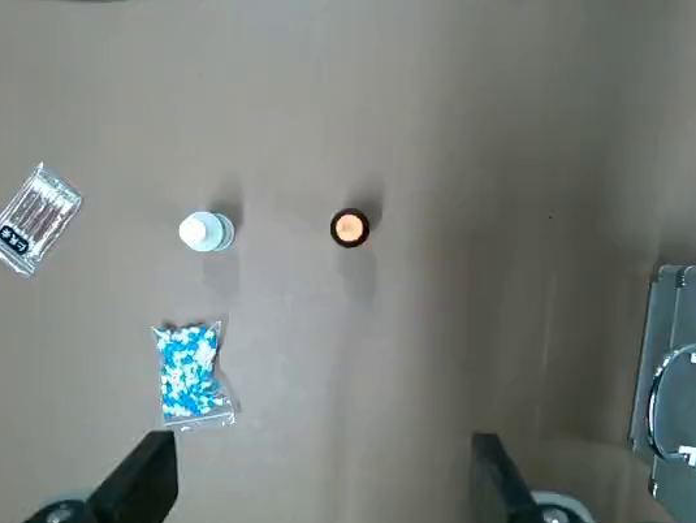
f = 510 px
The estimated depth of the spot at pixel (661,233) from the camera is 63.6cm.
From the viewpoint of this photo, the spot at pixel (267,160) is 64.1cm away.
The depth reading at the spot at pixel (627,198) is 63.4cm.
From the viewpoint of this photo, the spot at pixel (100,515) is 10.4cm away.
